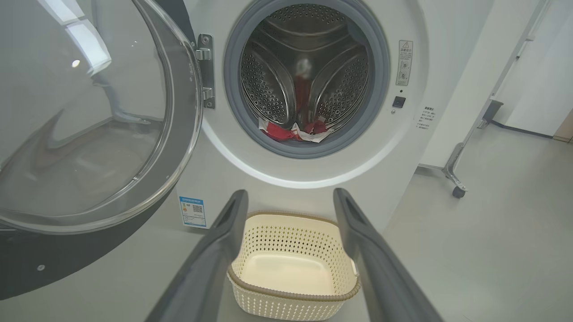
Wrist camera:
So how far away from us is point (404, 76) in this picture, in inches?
about 16.8 inches

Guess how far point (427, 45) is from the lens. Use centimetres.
about 38.6 centimetres

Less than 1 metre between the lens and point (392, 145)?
yes

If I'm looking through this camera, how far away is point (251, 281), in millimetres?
about 531 millimetres

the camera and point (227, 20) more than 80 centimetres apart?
no

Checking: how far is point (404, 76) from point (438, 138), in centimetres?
about 90.1 centimetres

